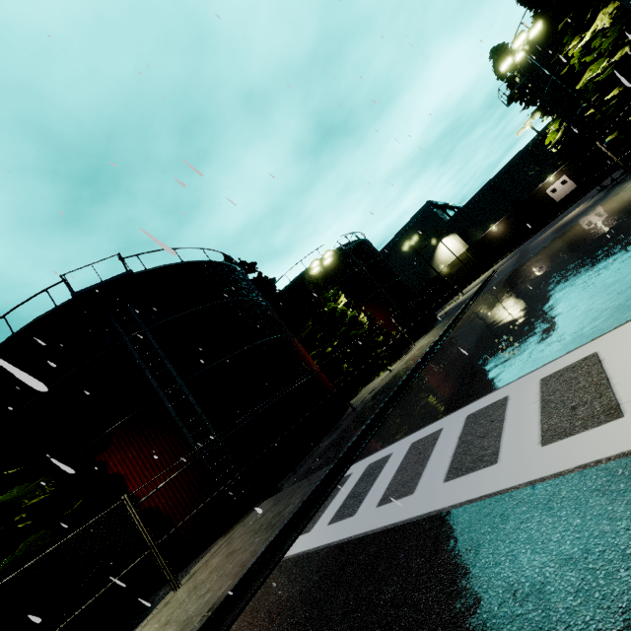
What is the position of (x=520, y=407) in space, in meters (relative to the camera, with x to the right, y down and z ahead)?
(3.04, 1.37, 4.70)

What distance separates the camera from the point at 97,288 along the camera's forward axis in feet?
43.8

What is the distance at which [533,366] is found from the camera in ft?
18.6

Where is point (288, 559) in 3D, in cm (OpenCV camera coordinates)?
(-51, 455, 588)

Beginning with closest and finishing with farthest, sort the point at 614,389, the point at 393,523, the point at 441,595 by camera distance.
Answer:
the point at 441,595, the point at 614,389, the point at 393,523

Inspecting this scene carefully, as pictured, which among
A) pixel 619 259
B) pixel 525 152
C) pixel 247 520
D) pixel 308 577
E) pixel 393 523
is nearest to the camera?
pixel 393 523

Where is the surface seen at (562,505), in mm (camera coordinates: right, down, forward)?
(2107, 1619, 2691)

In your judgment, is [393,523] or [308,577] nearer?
[393,523]

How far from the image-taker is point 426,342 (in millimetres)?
22469

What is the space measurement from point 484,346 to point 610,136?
62.2ft

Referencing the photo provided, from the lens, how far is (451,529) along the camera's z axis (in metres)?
3.42

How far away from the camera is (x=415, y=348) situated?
23406mm

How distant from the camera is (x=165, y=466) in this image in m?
12.8

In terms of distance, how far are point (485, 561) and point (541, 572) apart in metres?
0.53

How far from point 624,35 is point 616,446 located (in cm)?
2308

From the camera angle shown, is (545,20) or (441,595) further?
(545,20)

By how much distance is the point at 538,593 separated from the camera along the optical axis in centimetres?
220

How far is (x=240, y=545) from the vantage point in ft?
26.7

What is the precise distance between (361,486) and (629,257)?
25.9ft

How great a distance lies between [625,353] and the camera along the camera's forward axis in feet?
13.1

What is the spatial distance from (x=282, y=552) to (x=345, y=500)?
1.56 m

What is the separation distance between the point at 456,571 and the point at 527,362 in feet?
14.5

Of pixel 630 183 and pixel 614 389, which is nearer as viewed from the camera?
pixel 614 389
